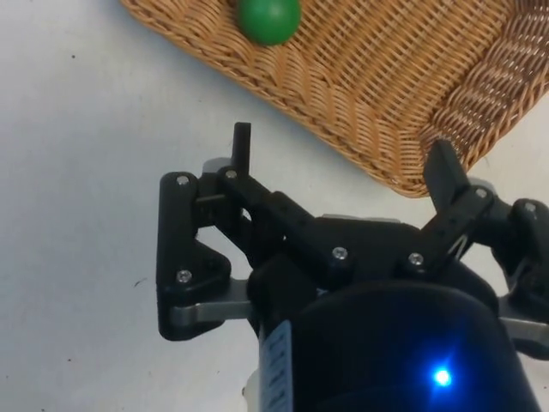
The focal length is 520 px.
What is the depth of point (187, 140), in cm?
43.9
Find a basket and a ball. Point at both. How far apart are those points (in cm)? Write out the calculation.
Basket: pixel (386, 77), depth ~ 41.4 cm
Ball: pixel (268, 17), depth ~ 34.9 cm
Gap across the image ~ 9.5 cm
Depth gap = 41.4 - 34.9 = 6.5 cm
Distance = sqrt(gap across the image**2 + depth gap**2) = sqrt(9.5**2 + 6.5**2) = 11.5 cm
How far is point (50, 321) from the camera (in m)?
0.529
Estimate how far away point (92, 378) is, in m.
0.577
